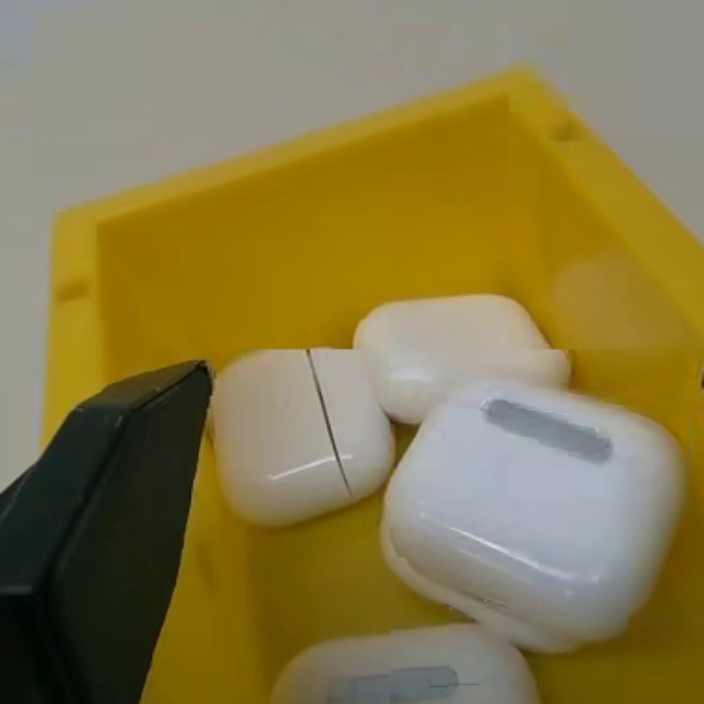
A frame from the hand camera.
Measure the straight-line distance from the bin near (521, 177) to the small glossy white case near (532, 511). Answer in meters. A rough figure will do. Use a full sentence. The small glossy white case near (532, 511) lies at a distance from the bin near (521, 177) of about 0.08 m.
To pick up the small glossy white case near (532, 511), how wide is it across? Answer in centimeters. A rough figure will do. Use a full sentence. From the image, the width of the small glossy white case near (532, 511) is estimated at 5 cm.
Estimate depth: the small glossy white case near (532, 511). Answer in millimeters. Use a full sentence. Relative to the camera, the small glossy white case near (532, 511) sits at a depth of 131 mm.
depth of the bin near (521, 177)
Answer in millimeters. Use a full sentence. From the lens, the bin near (521, 177) is about 173 mm away.
